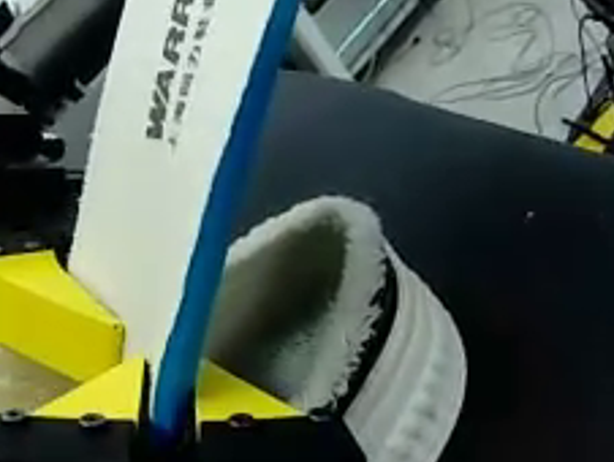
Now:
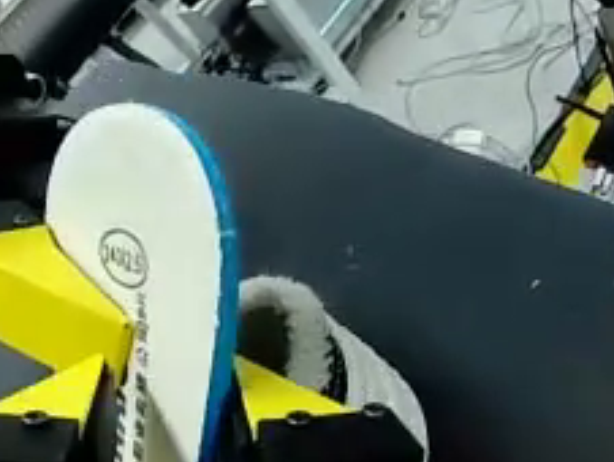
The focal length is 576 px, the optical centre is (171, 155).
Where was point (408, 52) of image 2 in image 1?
[421, 78]
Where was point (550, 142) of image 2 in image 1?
hidden
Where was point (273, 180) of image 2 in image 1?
[290, 146]
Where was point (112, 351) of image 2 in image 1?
moved
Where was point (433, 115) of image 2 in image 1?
hidden
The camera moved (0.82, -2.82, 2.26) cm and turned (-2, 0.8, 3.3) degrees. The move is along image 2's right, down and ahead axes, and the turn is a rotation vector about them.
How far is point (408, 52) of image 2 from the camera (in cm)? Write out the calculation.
Same point in image 1: (421, 78)
Lens distortion: too large to triangulate
Estimated depth ≈ 152.5 cm
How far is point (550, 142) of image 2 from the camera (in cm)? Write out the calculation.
Same point in image 1: hidden, so can't triangulate
Estimated depth ≈ 94.1 cm
